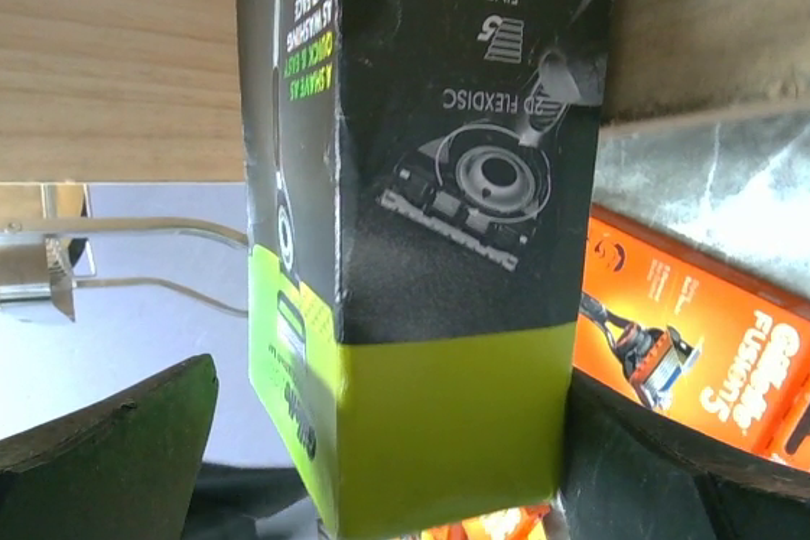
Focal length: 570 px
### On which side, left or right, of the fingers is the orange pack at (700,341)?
The side of the gripper that the orange pack at (700,341) is on is the right.

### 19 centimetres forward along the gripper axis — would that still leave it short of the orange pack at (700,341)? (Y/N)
N

